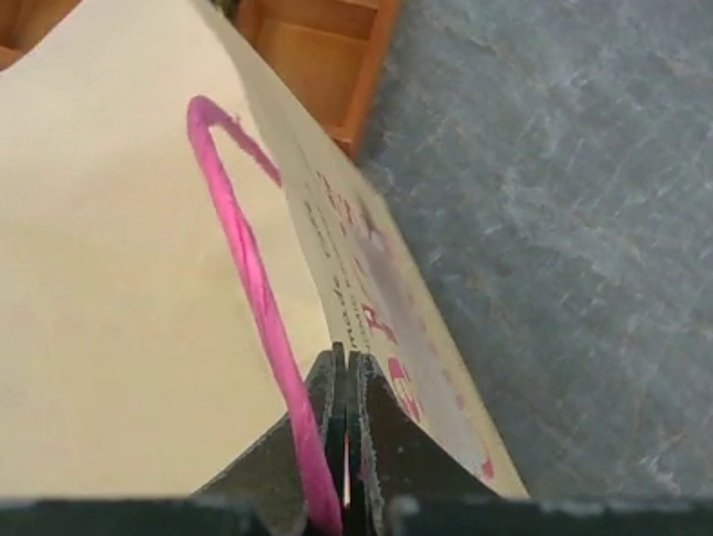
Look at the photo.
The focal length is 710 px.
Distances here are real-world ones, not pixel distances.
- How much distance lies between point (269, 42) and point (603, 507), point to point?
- ~19.0 inches
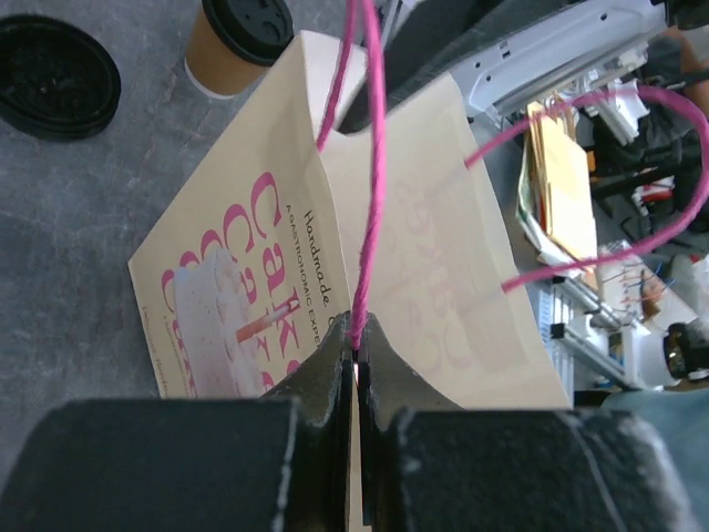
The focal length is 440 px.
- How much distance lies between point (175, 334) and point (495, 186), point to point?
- ~25.5 inches
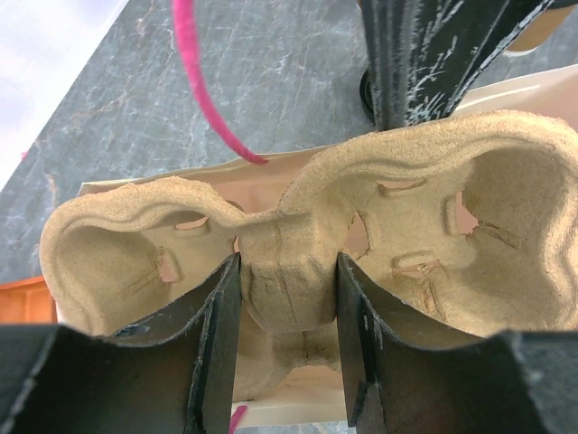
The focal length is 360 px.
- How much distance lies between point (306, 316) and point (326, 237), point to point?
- ~1.2 inches
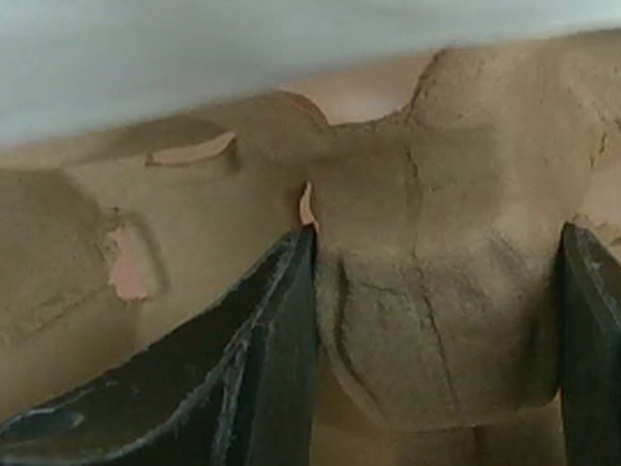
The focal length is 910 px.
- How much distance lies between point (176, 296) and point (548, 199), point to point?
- ~2.8 inches
